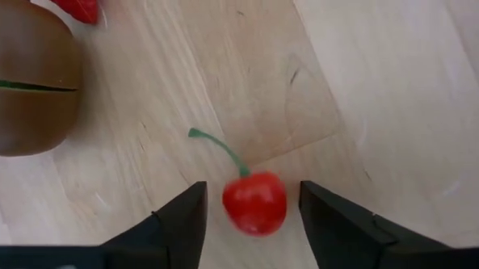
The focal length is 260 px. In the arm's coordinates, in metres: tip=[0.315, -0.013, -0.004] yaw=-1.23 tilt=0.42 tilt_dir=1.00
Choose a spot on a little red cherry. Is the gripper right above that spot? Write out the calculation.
Little red cherry: pixel (253, 200)
Where the gripper would land: (253, 191)
Offset right in the picture ≈ 0.002 m
Offset up in the picture ≈ -0.002 m
Picture right, in the arm's axes = (cos(yaw), sin(yaw)) = (cos(-1.23), sin(-1.23)) = (0.334, -0.942)
Picture up, in the arm's axes = (-sin(yaw), cos(yaw)) = (0.942, 0.334)
Move = offset right × picture right + offset up × picture up = 0.002 × (0.334, -0.942) + (-0.002) × (0.942, 0.334) = (-0.001, -0.003) m
Goal = tip + move = (0.315, -0.013) + (-0.001, -0.003) = (0.314, -0.016) m
Length of the move = √((-0.001)² + (-0.003)²) = 0.003 m
Lined up (within 0.02 m)? 0.003 < 0.02, so yes
